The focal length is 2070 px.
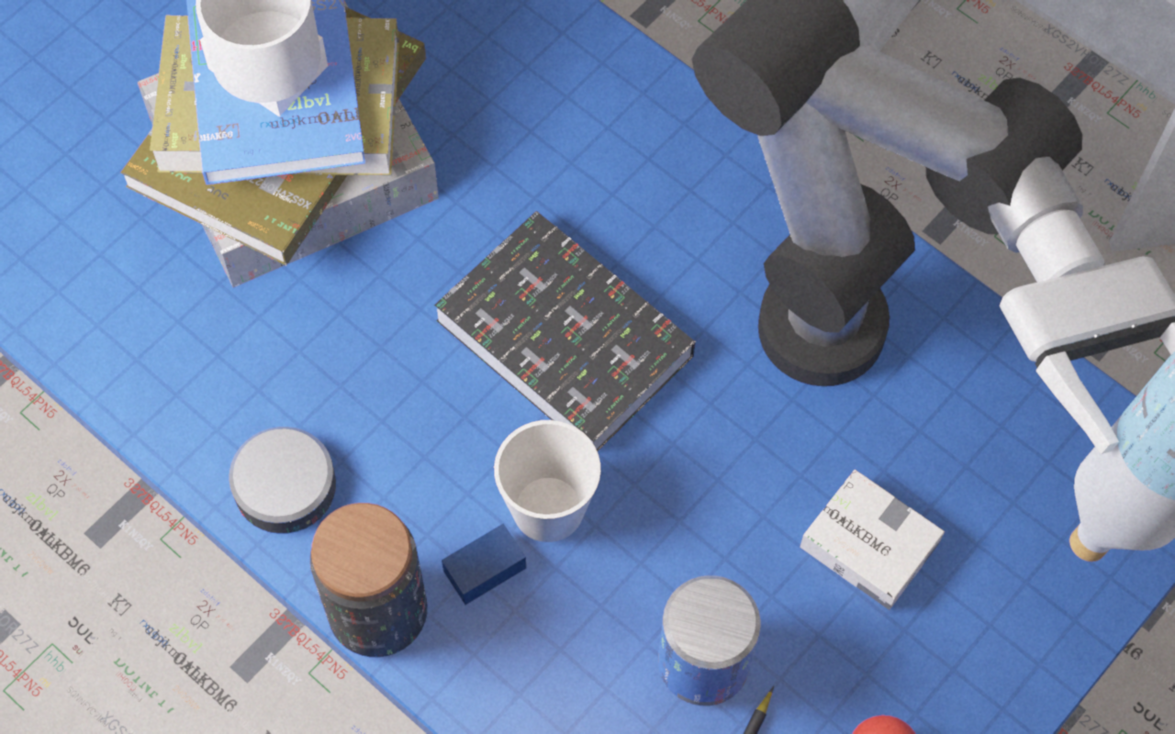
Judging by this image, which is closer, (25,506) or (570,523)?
(570,523)

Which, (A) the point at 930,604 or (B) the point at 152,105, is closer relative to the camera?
(A) the point at 930,604

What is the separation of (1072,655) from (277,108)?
30.92 inches

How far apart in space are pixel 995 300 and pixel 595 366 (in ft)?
1.181

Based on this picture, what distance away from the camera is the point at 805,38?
147.1 centimetres

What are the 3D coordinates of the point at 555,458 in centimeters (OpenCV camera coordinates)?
(-2.6, 7.5, 169.9)

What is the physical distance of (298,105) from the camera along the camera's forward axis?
5.626ft

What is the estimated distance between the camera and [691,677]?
1.583 m

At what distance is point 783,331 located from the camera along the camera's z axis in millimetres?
1751

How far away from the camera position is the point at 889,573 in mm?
1665

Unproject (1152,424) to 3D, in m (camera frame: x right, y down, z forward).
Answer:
(0.395, 0.040, 1.444)

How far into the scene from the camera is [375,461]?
5.696 ft

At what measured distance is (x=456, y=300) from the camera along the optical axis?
176.6 cm

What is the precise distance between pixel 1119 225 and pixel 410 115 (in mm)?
1037

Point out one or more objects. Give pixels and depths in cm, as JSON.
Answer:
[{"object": "box", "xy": [871, 539], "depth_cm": 167.8}, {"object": "jar", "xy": [369, 579], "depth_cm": 153.5}]

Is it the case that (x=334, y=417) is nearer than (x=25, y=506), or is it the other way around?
(x=334, y=417)

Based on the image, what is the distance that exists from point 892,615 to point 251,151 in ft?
2.120

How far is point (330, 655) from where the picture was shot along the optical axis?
7.683 feet
